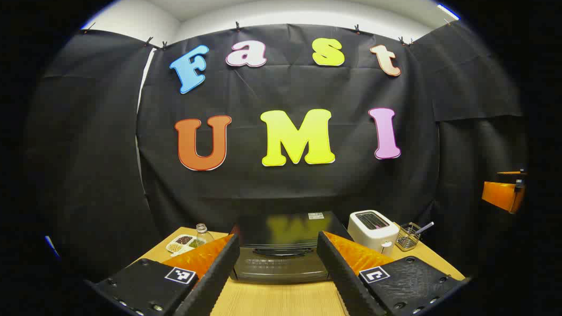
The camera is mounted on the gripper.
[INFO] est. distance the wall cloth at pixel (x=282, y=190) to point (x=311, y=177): 14.6 cm
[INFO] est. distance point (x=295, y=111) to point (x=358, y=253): 76.5 cm
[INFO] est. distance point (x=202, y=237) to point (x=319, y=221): 34.5 cm
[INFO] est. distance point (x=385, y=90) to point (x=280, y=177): 80.0 cm
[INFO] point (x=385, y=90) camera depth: 75.9 cm
